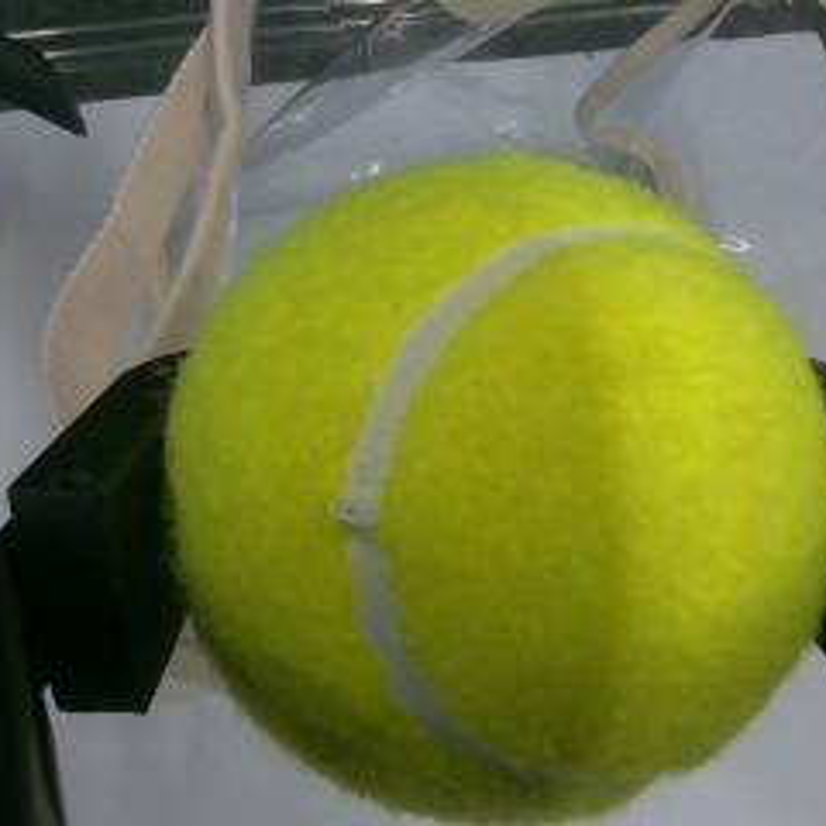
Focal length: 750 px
To grasp the ball, what opening width is needed, in cm?
6.4
